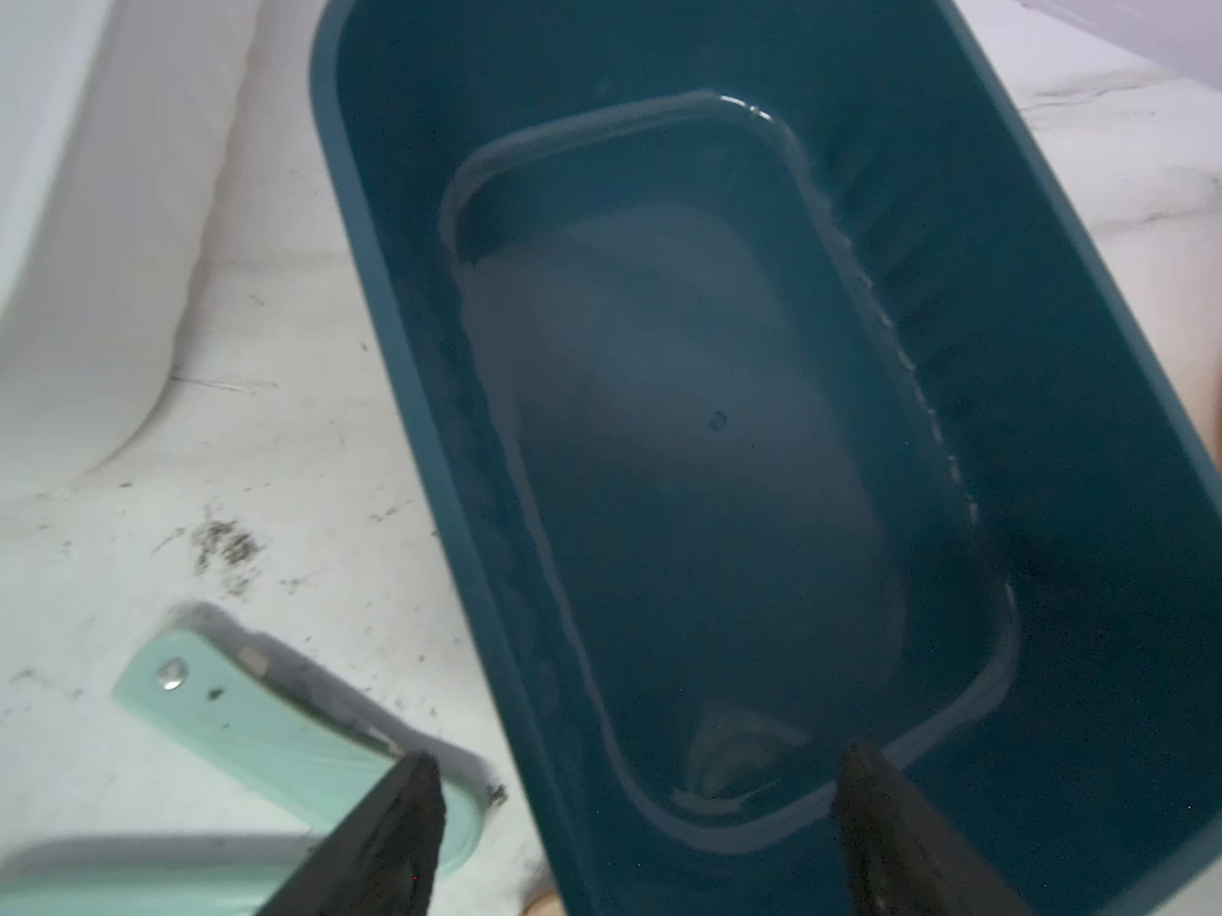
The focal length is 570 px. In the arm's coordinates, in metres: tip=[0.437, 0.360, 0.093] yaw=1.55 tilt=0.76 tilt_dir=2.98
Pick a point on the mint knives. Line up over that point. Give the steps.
Mint knives: at (227, 724)
Going straight down, the gripper lands at: (604, 727)
Offset right in the image ≈ -0.096 m
Offset up in the image ≈ 0.002 m
Image right, in the arm's axes = (cos(yaw), sin(yaw)) = (cos(1.55), sin(1.55)) = (0.021, 1.000)
Image up, in the arm's axes = (-sin(yaw), cos(yaw)) = (-1.000, 0.021)
Move = offset right × image right + offset up × image up = -0.096 × (0.021, 1.000) + 0.002 × (-1.000, 0.021) = (-0.004, -0.096) m
Goal = tip + move = (0.437, 0.360) + (-0.004, -0.096) = (0.433, 0.264) m
Distance to move = √((-0.004)² + (-0.096)²) = 0.096 m
Already lined up (within 0.02 m)? 0.096 ≥ 0.02, so no
